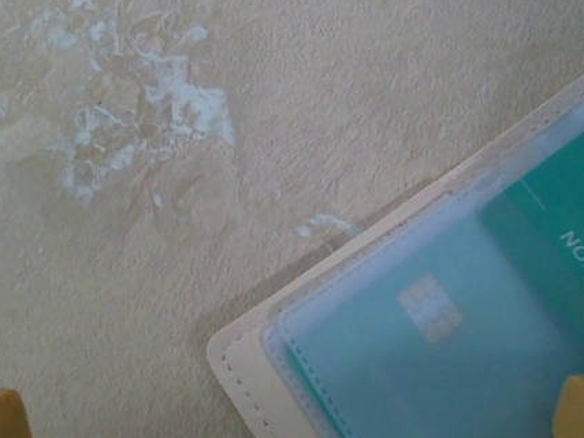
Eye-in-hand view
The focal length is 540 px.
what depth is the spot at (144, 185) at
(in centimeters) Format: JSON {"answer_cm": 11.9}
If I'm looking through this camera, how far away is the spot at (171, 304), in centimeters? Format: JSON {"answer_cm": 11.4}
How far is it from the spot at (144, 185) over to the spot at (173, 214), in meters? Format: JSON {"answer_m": 0.010}
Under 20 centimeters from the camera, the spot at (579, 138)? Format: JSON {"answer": true}
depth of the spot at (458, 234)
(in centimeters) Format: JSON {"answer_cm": 10.4}
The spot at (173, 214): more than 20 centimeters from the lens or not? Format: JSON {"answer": false}
